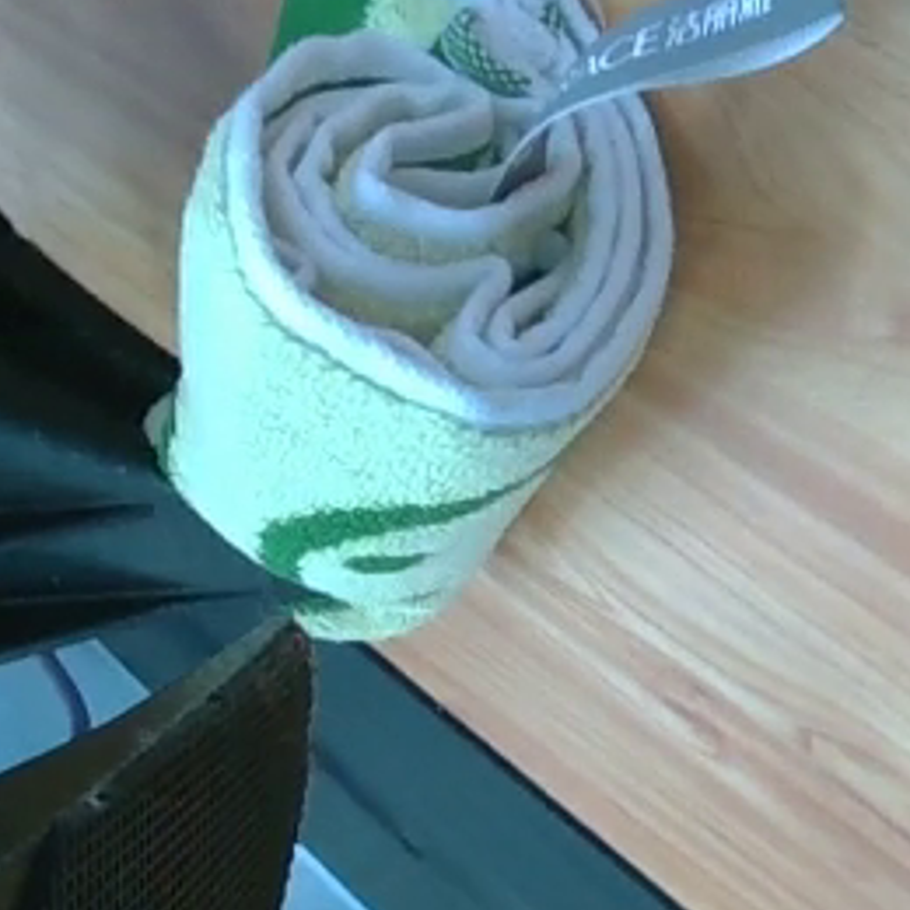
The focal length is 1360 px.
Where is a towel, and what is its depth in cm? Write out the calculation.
Pixel: (404, 334)
Endpoints: (201, 164), (632, 366)
Size in the image = sqrt((632 - 201)^2 + (366 - 164)^2) = 476 px
Physical size ≈ 5.9 cm
Depth = focal length * physical size / size in the image = 1360 * 5.9 / 476 = 16.9 cm
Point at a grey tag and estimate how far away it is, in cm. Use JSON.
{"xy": [764, 12], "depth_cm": 13.6}
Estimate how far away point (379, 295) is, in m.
0.165
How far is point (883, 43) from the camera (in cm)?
15.8
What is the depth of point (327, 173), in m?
0.168
